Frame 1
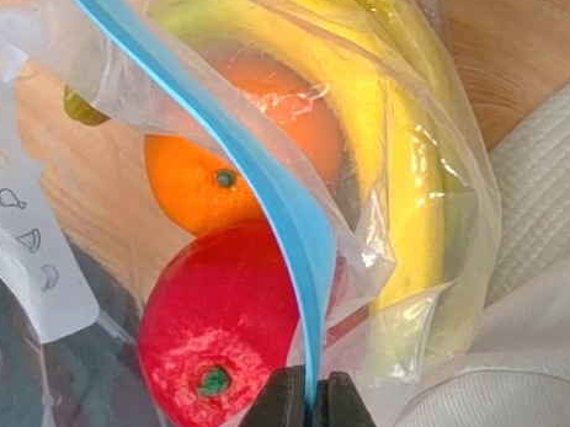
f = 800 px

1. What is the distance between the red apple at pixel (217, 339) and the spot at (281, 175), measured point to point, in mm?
134
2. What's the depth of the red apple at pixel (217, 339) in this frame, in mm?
255
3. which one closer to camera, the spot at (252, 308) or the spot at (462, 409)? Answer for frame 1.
spot at (462, 409)
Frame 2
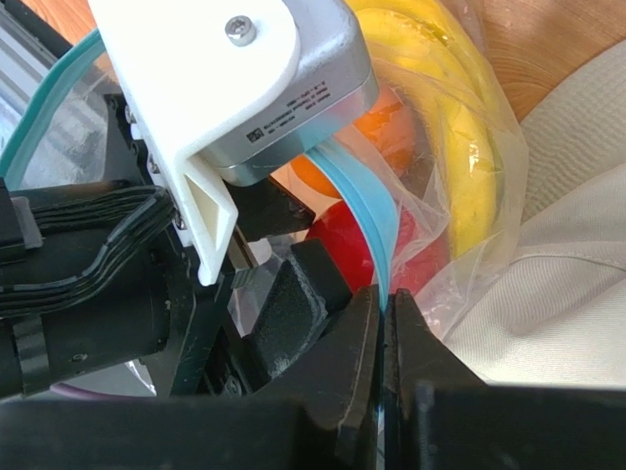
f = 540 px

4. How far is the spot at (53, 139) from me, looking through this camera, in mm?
541
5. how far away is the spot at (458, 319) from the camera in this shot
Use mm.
213
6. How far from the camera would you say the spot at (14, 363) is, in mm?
147
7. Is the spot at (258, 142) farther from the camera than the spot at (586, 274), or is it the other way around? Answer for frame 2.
spot at (586, 274)
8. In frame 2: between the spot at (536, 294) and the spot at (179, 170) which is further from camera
spot at (536, 294)
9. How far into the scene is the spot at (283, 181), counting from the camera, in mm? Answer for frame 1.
131
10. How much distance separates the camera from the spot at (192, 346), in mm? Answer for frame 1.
258
